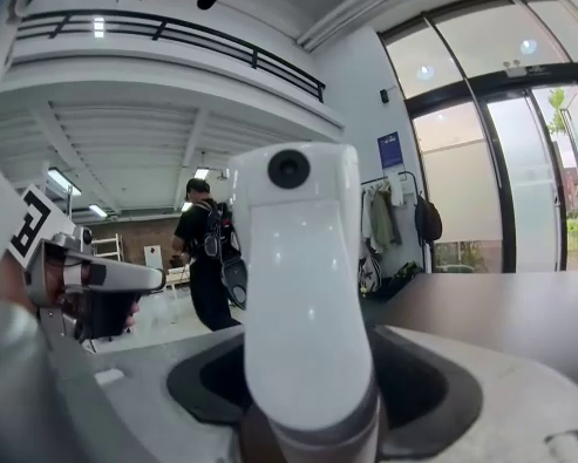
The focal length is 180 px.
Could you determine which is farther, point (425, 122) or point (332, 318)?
point (425, 122)

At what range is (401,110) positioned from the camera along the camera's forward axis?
174.4 centimetres

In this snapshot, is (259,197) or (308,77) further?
(308,77)

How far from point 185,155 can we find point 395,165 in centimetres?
298.0

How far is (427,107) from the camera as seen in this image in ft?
5.42

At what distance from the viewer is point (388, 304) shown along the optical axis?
0.34 m

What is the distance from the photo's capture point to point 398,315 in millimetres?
280

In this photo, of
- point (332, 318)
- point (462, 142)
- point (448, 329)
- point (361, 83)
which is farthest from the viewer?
point (361, 83)

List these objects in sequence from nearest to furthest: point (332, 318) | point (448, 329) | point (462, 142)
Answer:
point (332, 318)
point (448, 329)
point (462, 142)

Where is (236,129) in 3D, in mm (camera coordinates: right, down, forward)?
(-795, -1467, 2398)

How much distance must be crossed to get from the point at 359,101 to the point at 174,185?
4.21 meters

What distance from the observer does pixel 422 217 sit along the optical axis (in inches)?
56.80

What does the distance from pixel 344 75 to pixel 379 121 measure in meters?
1.21

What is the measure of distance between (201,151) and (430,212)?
11.181 ft

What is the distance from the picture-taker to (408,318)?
0.857ft

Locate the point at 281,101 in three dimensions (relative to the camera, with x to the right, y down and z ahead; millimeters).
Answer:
(-128, -1530, 1860)

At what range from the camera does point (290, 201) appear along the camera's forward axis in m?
0.07

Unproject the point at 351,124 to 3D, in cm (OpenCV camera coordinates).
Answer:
(88.4, -162.6, 234.6)

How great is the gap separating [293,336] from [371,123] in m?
2.79

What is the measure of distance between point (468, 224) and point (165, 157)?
15.001ft

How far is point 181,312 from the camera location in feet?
10.50

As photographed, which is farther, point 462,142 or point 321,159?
point 462,142

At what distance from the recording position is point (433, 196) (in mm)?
1797
